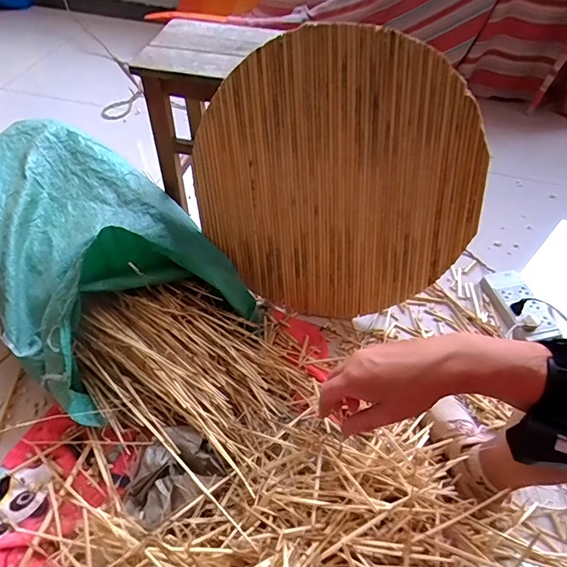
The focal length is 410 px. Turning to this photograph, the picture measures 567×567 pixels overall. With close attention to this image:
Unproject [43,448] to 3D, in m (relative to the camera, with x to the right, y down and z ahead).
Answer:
(-0.438, 0.300, 0.753)

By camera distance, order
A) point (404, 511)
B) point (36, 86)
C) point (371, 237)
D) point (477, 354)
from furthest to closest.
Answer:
point (36, 86) > point (371, 237) > point (404, 511) > point (477, 354)

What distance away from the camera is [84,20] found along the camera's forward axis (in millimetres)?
1866

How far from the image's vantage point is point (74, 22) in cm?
188.8

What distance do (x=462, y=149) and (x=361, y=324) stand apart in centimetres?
43.8

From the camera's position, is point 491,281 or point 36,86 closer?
point 491,281

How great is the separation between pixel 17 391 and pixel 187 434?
404 millimetres

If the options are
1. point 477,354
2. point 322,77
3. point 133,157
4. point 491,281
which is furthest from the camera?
point 133,157

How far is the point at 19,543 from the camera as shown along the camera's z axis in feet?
2.15

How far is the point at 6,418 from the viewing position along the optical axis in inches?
31.73

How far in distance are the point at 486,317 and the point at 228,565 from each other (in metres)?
0.78

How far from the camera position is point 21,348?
0.78 metres

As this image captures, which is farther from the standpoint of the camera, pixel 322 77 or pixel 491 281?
pixel 491 281

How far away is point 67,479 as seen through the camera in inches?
27.93

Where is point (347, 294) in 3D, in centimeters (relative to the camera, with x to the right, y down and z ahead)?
(14.7, 2.5, 95.3)

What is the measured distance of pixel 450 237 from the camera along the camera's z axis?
85.0 centimetres

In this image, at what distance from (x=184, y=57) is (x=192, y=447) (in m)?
0.72

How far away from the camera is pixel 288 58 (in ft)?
2.34

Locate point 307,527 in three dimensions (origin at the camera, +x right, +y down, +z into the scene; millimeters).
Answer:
(35, 353, 597)

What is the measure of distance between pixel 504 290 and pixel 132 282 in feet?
2.88

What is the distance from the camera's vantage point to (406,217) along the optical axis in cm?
83.4

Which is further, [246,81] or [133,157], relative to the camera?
[133,157]

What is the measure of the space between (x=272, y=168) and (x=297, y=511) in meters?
0.60
